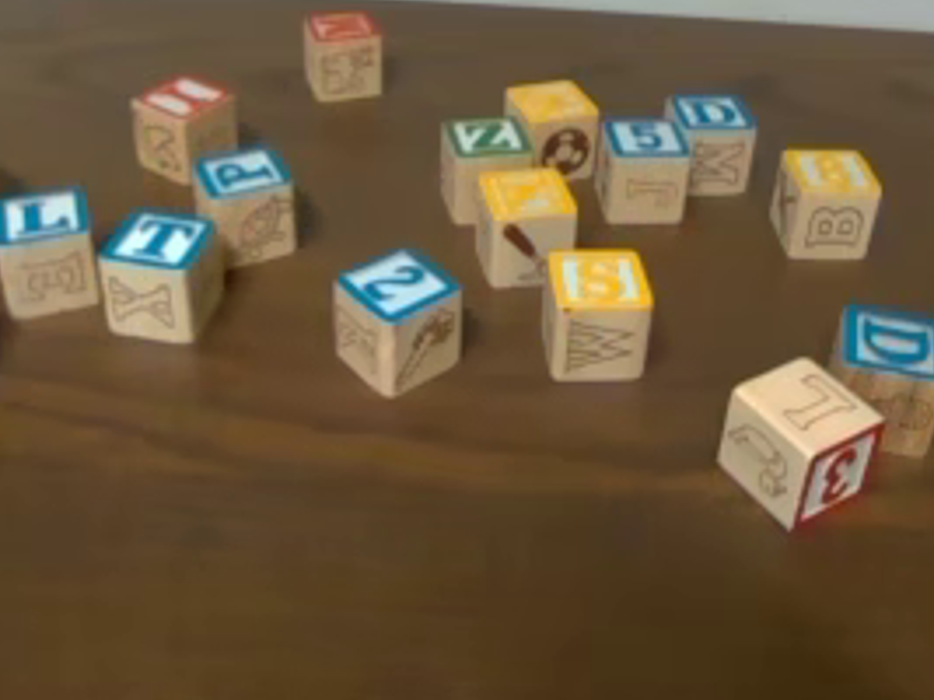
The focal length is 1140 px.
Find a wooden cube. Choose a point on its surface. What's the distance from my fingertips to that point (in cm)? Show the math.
Where the fingertips would meet: at (466, 605), depth ~ 9.5 cm
Wooden cube: at (802, 432), depth ~ 30.3 cm
Forward = object depth - fingertip depth = 30.3 - 9.5 = 20.8 cm
Right of the fingertips ~ 9.0 cm
Down from the fingertips ~ 3.0 cm
Distance = sqrt(forward**2 + right**2 + down**2) = sqrt(20.8**2 + 9.0**2 + 3.0**2) = 22.9 cm
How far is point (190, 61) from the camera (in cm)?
54.8
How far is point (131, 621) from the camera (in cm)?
28.1
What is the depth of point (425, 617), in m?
0.286
